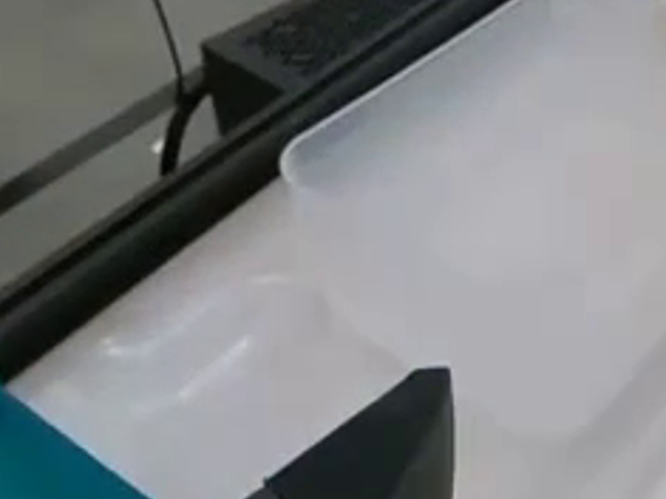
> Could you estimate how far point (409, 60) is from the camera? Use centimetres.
45.5 centimetres.
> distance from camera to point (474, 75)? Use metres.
0.371 metres, roughly.
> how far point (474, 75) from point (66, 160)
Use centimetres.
My estimate is 163.6 centimetres.
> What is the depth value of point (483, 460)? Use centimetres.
29.5 centimetres or so.
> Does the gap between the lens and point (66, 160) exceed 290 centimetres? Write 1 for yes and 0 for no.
0
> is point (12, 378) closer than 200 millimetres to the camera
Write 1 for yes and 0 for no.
0
